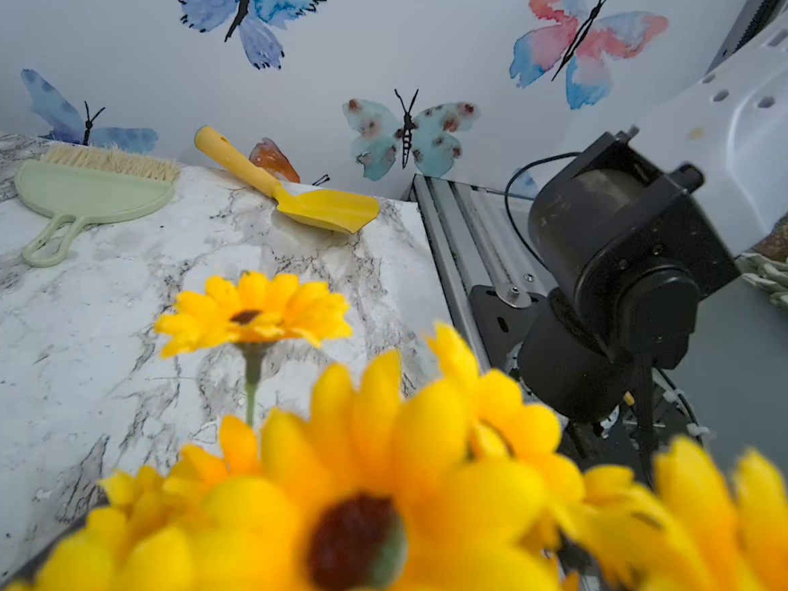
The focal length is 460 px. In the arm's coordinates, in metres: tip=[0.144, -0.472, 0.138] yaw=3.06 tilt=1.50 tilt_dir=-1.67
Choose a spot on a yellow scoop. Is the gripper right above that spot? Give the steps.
Yellow scoop: pixel (347, 211)
Where the gripper would land: (356, 505)
Error right in the picture: about 0.012 m
Error up in the picture: about 0.327 m
Picture right, in the arm's axes = (cos(yaw), sin(yaw)) = (cos(3.06), sin(3.06)) = (-0.997, 0.082)
Picture up, in the arm's axes = (-sin(yaw), cos(yaw)) = (-0.082, -0.997)
Move = error right * picture right + error up * picture up = 0.012 * (-0.997, 0.082) + 0.327 * (-0.082, -0.997) = (-0.039, -0.325) m
New position = tip + move = (0.144, -0.472) + (-0.039, -0.325) = (0.105, -0.797) m
Length of the move = sqrt((-0.039)^2 + (-0.325)^2) = 0.327 m
Lined up (within 0.02 m)? 0.327 >= 0.02, so no
